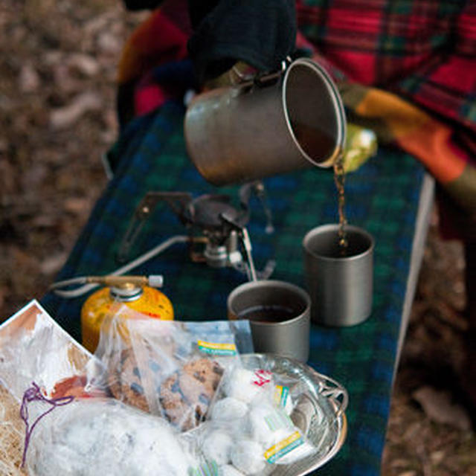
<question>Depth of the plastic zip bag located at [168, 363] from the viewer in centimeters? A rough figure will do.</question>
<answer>102</answer>
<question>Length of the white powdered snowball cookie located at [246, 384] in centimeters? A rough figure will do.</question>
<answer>4</answer>
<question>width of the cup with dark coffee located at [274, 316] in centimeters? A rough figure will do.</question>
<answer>9</answer>
